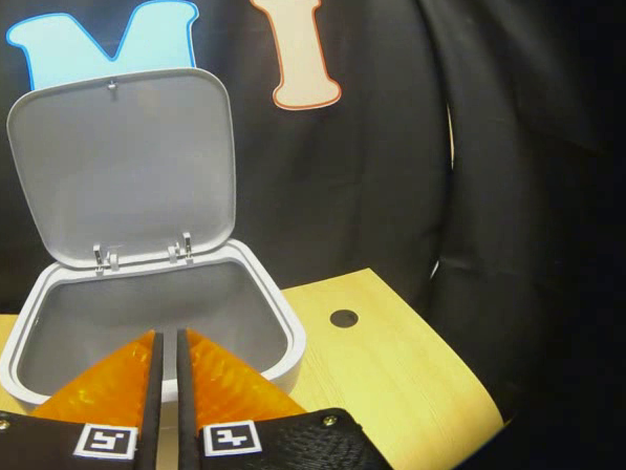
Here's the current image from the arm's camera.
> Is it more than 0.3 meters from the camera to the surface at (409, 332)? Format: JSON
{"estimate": true}
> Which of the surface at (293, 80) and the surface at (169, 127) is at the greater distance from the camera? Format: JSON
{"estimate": "surface at (293, 80)"}
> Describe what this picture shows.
A gripper with orange and black fingers is in front of an open grey and white container on a light wood-look table, with a dark curtain and large letter shapes behind it.
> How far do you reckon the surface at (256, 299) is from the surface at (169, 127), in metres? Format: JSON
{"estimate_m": 0.180}
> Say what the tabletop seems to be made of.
Wood or wood-look laminate
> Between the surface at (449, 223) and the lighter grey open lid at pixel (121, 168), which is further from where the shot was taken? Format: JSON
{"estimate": "surface at (449, 223)"}
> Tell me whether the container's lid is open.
Yes, the lid is standing open.
